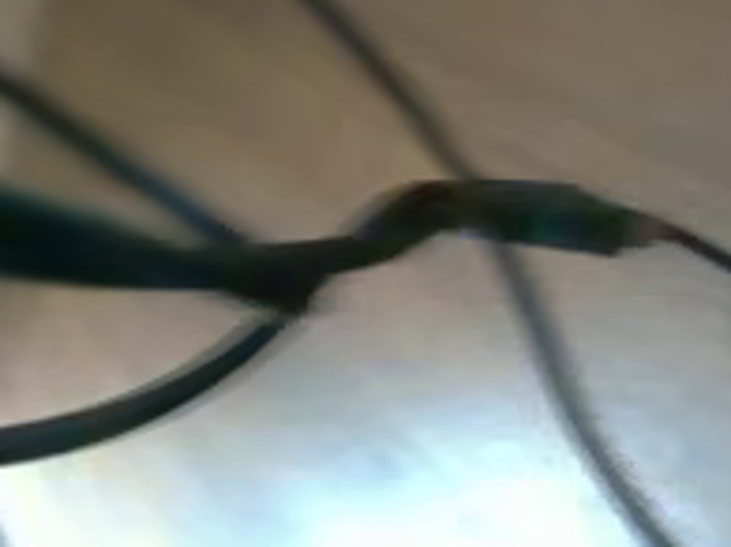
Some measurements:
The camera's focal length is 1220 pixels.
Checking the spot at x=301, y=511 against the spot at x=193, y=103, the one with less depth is the spot at x=301, y=511.
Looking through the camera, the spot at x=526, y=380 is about 43 cm away.
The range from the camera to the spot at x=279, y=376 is 55 cm.
